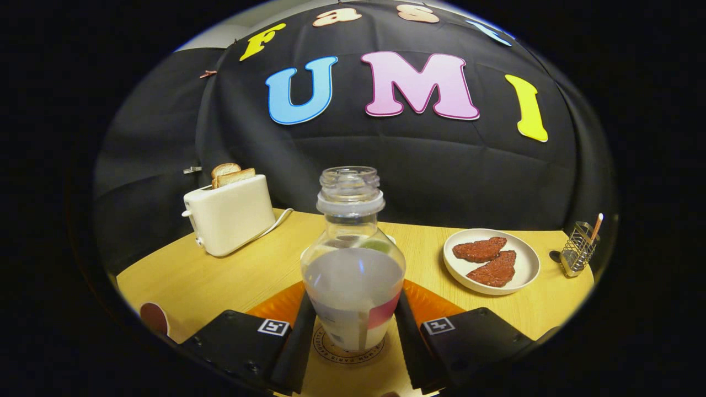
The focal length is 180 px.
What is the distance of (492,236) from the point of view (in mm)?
291

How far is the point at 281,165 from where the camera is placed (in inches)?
24.16

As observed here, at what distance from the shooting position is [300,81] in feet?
1.536

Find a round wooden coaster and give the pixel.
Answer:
[330,346]

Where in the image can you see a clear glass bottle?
[353, 264]

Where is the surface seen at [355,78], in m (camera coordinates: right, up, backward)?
(-0.005, 0.454, -0.425)

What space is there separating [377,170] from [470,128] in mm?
321

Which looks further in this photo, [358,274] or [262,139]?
[262,139]

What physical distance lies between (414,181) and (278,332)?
0.511m

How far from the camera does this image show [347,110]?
0.477 meters

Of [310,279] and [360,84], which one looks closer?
[310,279]

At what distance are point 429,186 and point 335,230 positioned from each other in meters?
0.465

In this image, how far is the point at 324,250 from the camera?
0.095 m

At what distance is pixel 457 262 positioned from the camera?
253 millimetres

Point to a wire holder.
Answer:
(577, 249)

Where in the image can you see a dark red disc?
(154, 318)

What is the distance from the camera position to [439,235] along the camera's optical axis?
34.6 centimetres

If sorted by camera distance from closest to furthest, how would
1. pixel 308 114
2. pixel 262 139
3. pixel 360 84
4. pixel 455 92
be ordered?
pixel 455 92
pixel 360 84
pixel 308 114
pixel 262 139

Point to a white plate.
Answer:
(527, 264)

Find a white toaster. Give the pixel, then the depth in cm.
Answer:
(230, 215), 32.9 cm

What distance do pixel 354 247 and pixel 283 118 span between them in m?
0.650

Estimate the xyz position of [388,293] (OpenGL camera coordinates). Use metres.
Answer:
(0.017, -0.053, -0.085)

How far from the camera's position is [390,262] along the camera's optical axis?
9.2 cm
